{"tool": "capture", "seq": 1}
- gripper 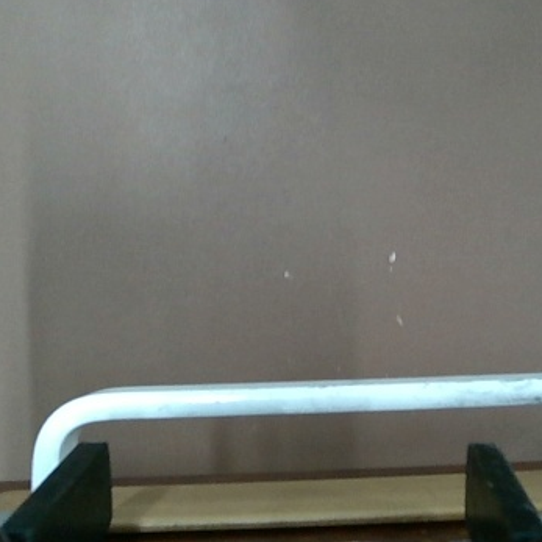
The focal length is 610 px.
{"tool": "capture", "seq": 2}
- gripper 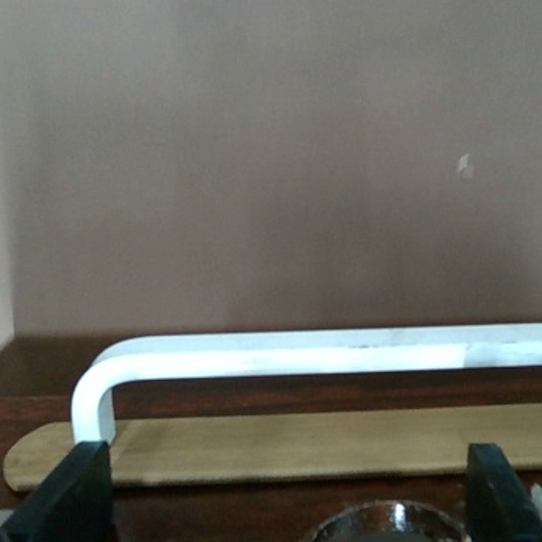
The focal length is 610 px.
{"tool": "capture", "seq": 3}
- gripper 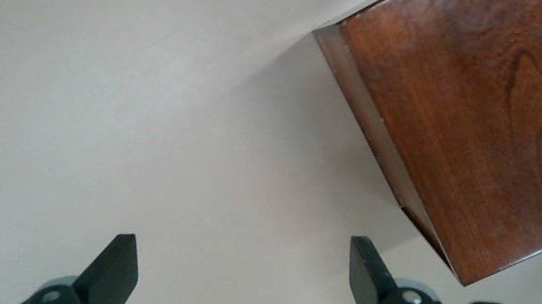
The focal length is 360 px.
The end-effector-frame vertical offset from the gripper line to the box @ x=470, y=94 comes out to 6.7 centimeters up.
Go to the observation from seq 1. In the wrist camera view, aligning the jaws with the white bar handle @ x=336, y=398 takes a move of 1.3 centimeters to the right and 1.9 centimeters up.
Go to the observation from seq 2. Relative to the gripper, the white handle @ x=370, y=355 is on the right.
